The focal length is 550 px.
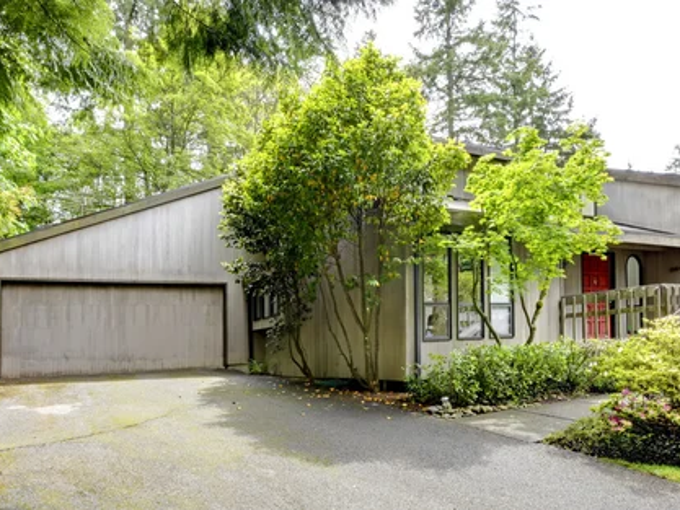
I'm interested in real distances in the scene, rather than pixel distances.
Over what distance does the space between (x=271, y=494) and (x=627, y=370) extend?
3.61m

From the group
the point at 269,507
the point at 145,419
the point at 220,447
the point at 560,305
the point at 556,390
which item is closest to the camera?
the point at 269,507

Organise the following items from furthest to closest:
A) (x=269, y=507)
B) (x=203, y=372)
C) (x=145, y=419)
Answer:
(x=203, y=372), (x=145, y=419), (x=269, y=507)

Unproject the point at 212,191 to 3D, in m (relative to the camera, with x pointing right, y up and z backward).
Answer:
(-2.89, 1.45, -12.69)

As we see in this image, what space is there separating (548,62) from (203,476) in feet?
83.4

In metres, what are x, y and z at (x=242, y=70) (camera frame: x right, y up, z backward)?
(-0.72, 1.36, -4.09)

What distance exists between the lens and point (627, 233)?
10516mm

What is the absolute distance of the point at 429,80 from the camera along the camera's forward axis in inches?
916

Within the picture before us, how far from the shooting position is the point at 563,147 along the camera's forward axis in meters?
8.04

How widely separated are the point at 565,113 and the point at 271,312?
20727 millimetres

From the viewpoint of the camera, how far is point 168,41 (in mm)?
4048

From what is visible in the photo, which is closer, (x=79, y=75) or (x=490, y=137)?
(x=79, y=75)

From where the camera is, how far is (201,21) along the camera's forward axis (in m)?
3.94

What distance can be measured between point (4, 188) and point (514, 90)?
19.9 metres

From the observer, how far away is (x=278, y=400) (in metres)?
7.83

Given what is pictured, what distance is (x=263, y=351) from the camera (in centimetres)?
1314

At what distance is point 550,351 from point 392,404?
7.92ft

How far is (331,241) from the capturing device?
785cm

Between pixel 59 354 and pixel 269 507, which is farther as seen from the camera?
pixel 59 354

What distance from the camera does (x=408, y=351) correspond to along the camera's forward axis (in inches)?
320

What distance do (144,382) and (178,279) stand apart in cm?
293

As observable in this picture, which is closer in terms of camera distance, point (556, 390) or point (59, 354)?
point (556, 390)

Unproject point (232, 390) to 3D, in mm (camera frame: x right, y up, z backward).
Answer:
(-1683, -2125, -8726)
